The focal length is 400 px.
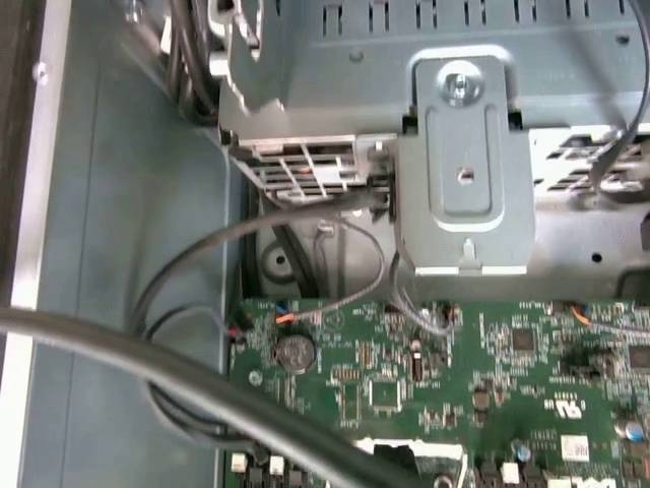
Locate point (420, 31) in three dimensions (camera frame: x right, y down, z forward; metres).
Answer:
(0.038, -0.087, 0.159)

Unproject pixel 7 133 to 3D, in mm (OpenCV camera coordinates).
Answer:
(-76, -28, 95)

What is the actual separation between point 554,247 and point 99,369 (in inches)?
9.20

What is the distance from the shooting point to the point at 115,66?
13.6cm

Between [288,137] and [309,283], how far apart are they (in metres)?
0.105

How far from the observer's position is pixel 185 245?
18.6 cm

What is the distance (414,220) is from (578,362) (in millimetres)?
136

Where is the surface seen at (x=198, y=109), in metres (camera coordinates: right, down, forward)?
(-0.057, -0.063, 0.181)

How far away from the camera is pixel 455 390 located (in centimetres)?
21.4

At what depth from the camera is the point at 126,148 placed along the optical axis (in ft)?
0.464

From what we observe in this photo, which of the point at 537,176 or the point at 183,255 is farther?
the point at 537,176

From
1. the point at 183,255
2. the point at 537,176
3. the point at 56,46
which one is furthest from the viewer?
the point at 537,176

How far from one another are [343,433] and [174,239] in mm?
136

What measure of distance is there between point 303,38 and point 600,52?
4.47 inches

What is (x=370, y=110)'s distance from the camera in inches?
6.22

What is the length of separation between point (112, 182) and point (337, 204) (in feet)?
0.256

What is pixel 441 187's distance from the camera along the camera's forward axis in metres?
0.148

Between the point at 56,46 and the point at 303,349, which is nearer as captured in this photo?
the point at 56,46

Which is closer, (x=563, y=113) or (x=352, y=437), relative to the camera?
(x=563, y=113)

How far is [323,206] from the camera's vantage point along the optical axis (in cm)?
15.0

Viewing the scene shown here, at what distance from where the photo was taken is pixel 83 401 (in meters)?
0.117

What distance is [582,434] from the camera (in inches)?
8.03

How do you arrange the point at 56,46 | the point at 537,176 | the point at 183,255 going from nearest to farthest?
1. the point at 56,46
2. the point at 183,255
3. the point at 537,176
